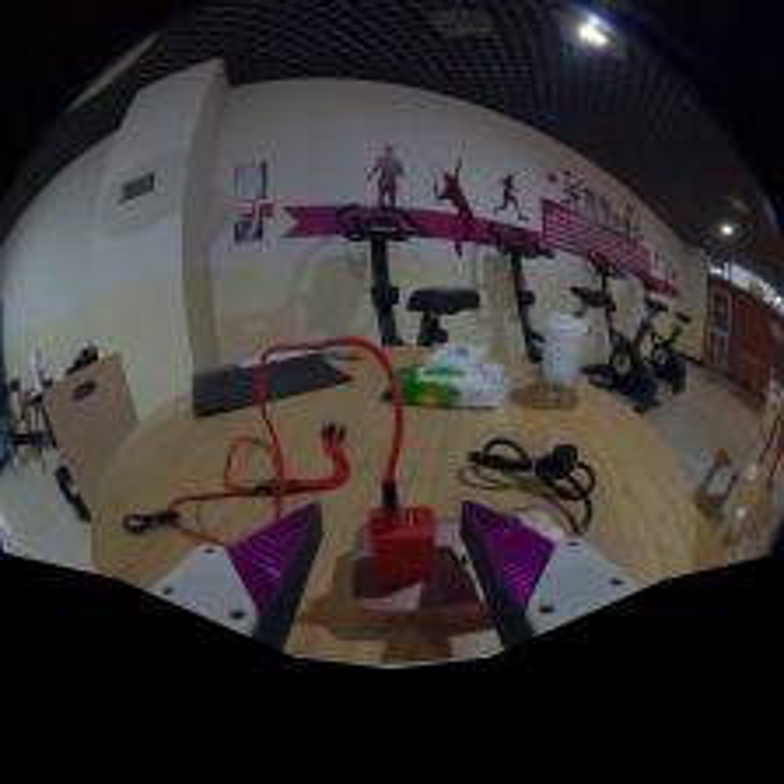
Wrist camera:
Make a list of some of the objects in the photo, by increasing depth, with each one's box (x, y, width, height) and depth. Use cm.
- red power adapter: [368, 508, 70, 80]; 15.1 cm
- pink transparent tray: [350, 511, 217, 115]; 15.8 cm
- black power cable: [469, 438, 126, 98]; 28.5 cm
- red charging cable: [136, 340, 266, 206]; 39.5 cm
- white plastic cup: [542, 312, 46, 76]; 45.0 cm
- black mat: [192, 354, 162, 62]; 55.0 cm
- black exercise bike: [336, 203, 144, 143]; 157.0 cm
- black exercise bike: [486, 224, 67, 140]; 186.0 cm
- black exercise bike: [570, 252, 88, 161]; 240.1 cm

